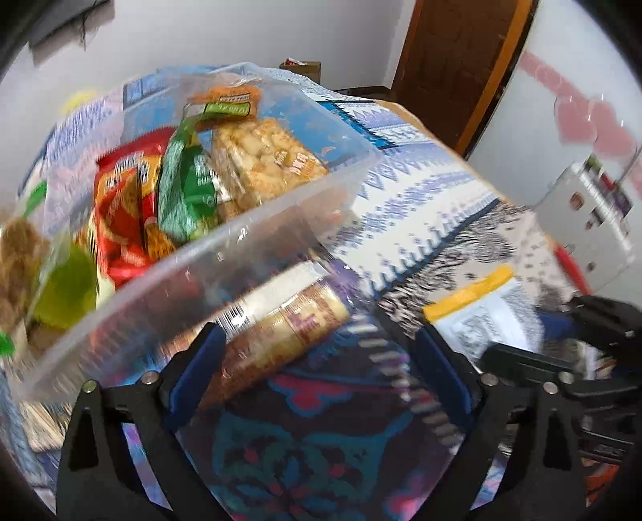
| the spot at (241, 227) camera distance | 9 cm |
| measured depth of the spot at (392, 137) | 25 cm |
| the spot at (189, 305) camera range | 11 cm |
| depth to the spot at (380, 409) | 11 cm |
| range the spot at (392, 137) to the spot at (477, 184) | 11 cm |
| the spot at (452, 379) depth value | 7 cm |
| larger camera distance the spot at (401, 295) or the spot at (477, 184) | The spot at (477, 184) |
